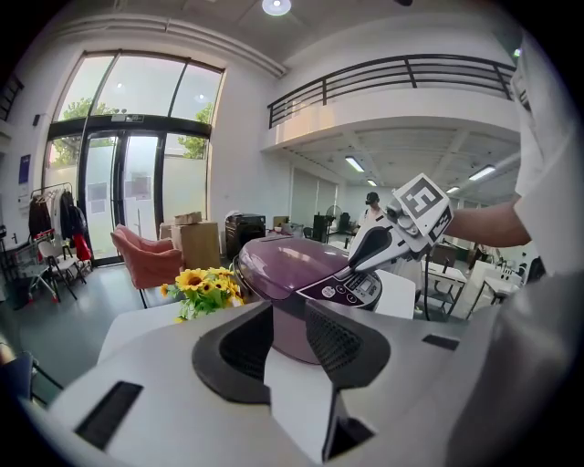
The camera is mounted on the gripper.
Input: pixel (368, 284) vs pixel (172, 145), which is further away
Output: Pixel (172, 145).
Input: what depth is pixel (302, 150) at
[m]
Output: 3.56 metres.
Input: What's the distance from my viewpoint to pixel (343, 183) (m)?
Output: 5.41 metres.
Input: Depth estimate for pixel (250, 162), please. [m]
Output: 2.97 metres.
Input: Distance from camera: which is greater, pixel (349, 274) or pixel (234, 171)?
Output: Pixel (234, 171).
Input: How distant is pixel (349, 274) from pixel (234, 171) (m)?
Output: 3.17 metres.
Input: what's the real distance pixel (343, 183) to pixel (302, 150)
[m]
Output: 2.70 metres.
